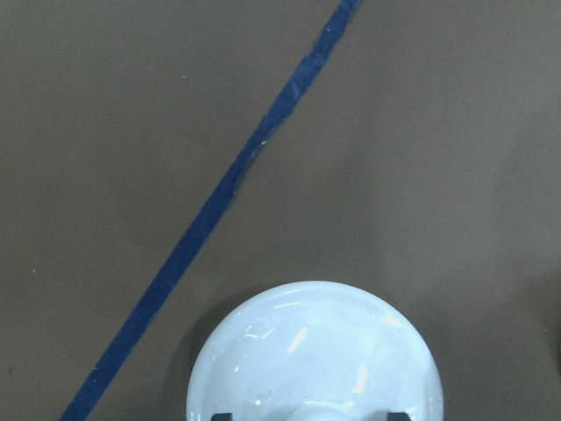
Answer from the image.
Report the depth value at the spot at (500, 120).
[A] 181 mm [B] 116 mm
[A] 181 mm
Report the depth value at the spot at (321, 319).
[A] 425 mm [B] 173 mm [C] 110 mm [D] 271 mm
[B] 173 mm
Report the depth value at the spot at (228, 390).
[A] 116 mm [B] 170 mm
[B] 170 mm
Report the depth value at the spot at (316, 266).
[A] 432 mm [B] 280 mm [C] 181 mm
[C] 181 mm
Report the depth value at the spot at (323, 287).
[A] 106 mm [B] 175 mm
[B] 175 mm
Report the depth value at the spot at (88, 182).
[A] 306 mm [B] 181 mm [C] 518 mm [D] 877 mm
[B] 181 mm
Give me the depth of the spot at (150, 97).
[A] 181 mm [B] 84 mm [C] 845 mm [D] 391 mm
[A] 181 mm
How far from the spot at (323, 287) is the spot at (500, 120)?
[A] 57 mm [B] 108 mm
[B] 108 mm
